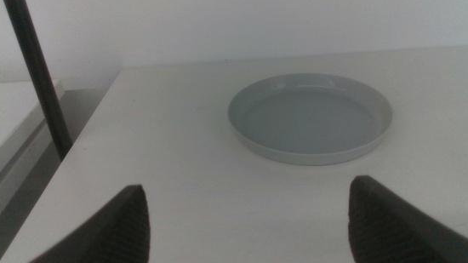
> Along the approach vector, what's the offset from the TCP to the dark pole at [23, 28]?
Moving straight along its axis, the tool tip reaches the level of the dark pole at [23, 28] after 28.6 centimeters.
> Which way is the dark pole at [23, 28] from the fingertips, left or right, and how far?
The lateral offset of the dark pole at [23, 28] from the gripper fingertips is 21.4 centimeters to the left.
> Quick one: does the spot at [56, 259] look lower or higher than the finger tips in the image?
The spot at [56, 259] is lower in the image.
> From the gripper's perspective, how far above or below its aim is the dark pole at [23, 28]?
In the tool frame, the up-or-down offset from the tool line to the dark pole at [23, 28] is 0.4 centimeters up.
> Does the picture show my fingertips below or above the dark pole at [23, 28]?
In the picture, the fingertips are below the dark pole at [23, 28].
